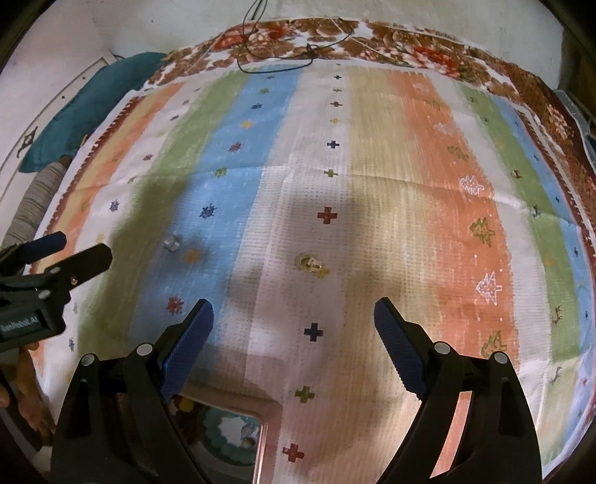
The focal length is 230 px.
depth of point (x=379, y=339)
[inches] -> approx. 6.8 inches
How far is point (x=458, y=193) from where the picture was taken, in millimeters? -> approx. 228 millimeters
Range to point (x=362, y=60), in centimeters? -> approx. 42.9 centimeters
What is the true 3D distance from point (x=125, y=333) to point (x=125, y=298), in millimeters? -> approx. 42 millimeters
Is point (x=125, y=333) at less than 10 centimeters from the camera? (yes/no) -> no
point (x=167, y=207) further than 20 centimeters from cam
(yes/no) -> yes
